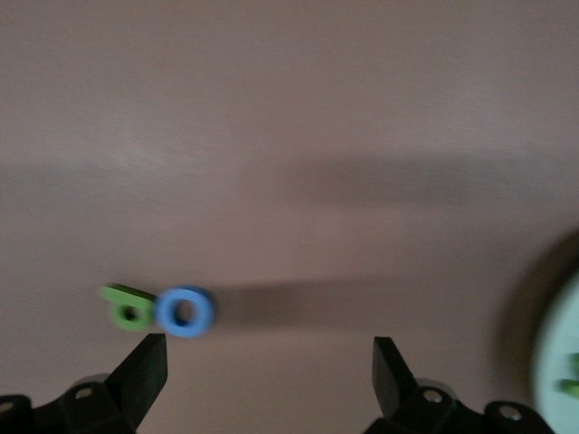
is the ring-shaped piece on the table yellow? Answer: no, it's blue
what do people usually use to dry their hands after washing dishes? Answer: a kitchen towel
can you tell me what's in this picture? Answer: a green piece and a blue ring-shaped piece lie side by side on a plain surface, with black gripper fingers at the bottom and part of a pale round object at the right edge.
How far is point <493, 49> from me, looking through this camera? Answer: roughly 20.9 cm
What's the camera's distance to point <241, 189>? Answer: roughly 21.7 cm
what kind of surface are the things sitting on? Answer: they're on a plain, smooth, brownish-grey surface.
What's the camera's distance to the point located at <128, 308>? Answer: roughly 22.5 cm
